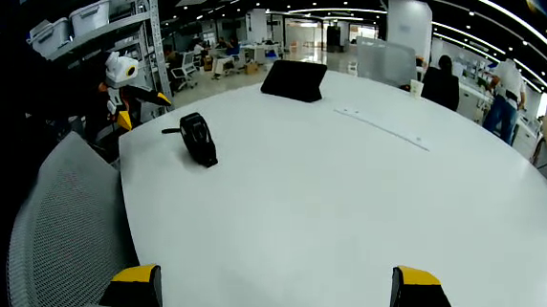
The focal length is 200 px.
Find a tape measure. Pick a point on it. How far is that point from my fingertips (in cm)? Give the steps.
Where the fingertips would meet: pixel (282, 260), depth: about 12.5 cm
Tape measure: pixel (197, 137), depth: about 35.7 cm
Forward = object depth - fingertip depth = 35.7 - 12.5 = 23.2 cm
Right of the fingertips: about -15.2 cm
Down from the fingertips: about -11.9 cm
Total distance = sqrt(forward^2 + right^2 + down^2) = sqrt(23.2^2 + (-15.2)^2 + (-11.9)^2) = 30.2 cm
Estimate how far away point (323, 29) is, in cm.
460.1
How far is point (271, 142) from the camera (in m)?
0.389
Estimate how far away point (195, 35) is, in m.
4.523
